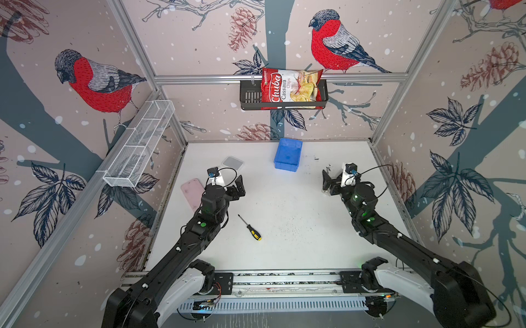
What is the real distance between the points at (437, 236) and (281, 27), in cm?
106.7
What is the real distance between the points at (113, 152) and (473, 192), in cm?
122.8
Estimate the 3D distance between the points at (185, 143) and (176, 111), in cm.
22.6
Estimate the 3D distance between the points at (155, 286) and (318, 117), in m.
1.049
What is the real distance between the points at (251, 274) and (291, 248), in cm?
19.0
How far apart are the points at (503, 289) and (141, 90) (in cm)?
146.5
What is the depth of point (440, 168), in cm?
78.5
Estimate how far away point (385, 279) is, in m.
0.605
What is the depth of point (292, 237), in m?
0.865
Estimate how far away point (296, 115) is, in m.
1.152
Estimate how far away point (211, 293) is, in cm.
72.4
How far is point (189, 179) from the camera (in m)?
1.051
